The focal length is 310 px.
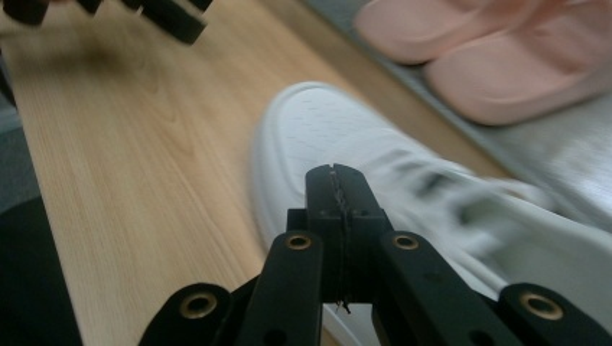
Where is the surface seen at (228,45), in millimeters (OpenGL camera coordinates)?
(-77, 128, -314)

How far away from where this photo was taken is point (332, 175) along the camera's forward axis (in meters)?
0.115

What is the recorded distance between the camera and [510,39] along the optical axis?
11.72 inches

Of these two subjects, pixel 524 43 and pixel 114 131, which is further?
pixel 524 43

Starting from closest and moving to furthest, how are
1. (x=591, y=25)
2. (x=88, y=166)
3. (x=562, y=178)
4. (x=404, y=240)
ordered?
(x=404, y=240) < (x=88, y=166) < (x=562, y=178) < (x=591, y=25)

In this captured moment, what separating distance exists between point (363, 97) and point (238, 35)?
0.483 ft

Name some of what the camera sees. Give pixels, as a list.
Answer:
- sneaker [345, 144]

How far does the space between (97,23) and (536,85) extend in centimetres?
42.0

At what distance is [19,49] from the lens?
0.948ft

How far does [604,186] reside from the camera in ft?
0.806

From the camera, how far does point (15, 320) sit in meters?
0.217

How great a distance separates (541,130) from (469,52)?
9.4 centimetres

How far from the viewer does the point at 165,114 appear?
258mm

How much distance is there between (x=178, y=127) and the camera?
0.825ft

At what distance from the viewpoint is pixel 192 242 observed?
20.1 centimetres

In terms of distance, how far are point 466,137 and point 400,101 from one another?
0.065m

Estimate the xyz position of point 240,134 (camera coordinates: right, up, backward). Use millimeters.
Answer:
(-52, 30, -252)
